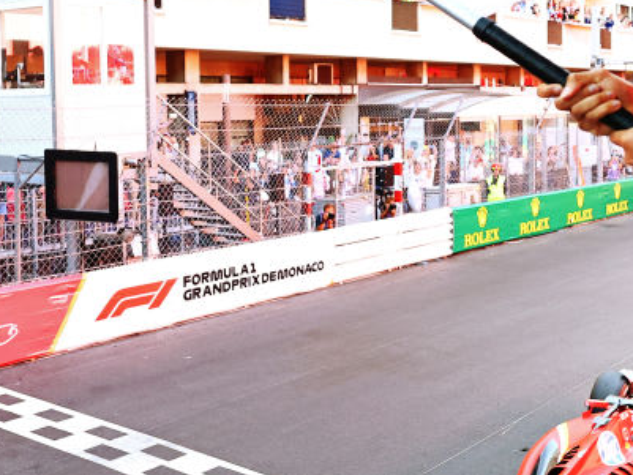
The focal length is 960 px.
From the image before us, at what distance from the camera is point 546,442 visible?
626 centimetres

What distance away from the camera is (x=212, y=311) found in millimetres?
13337

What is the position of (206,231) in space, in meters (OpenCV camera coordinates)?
(-1.52, -0.11, 14.34)

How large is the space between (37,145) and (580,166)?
1373 centimetres

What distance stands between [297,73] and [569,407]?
49.0ft

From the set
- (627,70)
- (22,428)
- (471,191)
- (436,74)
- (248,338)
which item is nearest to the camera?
(22,428)

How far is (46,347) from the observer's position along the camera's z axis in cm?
1159

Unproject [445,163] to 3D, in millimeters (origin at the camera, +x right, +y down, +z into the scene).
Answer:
(2485, -1420, 18164)

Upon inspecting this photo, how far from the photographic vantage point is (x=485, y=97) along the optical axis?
21488 mm

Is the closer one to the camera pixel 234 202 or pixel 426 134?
pixel 234 202

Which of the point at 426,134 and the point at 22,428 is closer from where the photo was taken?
the point at 22,428

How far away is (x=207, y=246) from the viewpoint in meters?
14.6

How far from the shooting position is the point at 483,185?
1947cm

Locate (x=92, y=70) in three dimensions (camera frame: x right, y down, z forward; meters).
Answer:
(-2.89, -2.23, 13.32)

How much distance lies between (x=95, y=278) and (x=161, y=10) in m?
7.92

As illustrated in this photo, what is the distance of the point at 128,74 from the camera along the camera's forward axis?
1373 centimetres

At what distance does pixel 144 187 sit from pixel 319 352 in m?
3.71

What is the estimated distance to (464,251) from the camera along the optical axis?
17997 millimetres

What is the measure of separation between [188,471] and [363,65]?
17.0 meters

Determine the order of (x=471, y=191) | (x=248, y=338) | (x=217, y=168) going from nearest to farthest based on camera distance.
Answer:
1. (x=248, y=338)
2. (x=217, y=168)
3. (x=471, y=191)

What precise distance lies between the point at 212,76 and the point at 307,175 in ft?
20.3

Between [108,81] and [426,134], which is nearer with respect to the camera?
[108,81]

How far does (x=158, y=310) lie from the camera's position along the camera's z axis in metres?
12.6
